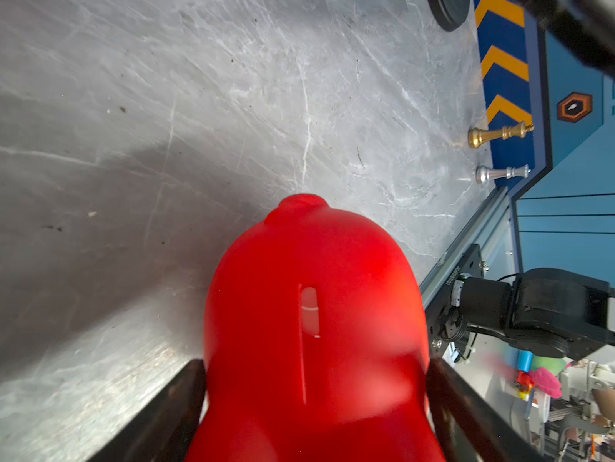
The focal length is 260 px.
Question: delta depth pixel [529, 233] vs pixel [559, 136]? Measure in inches. Format: JSON
Answer: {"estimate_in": 3.9}

Question: How much greater is the camera distance to pixel [218, 49] than to pixel [340, 349]? Measure in inches. Format: JSON
Answer: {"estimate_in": 3.4}

Question: Pixel [323, 299] is how far from the camera? Measure in inches. Format: JSON
Answer: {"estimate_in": 3.0}

Question: Estimate depth: pixel [354, 429]. Measure in inches. Format: JSON
Answer: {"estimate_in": 2.7}

Question: More than 3.1 inches between the camera and pixel [163, 288]? Format: JSON
Answer: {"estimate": true}

Question: What is the true 3D distance from pixel [323, 299] to pixel [218, 49]? Measure in inches. Format: JSON
Answer: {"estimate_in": 6.3}

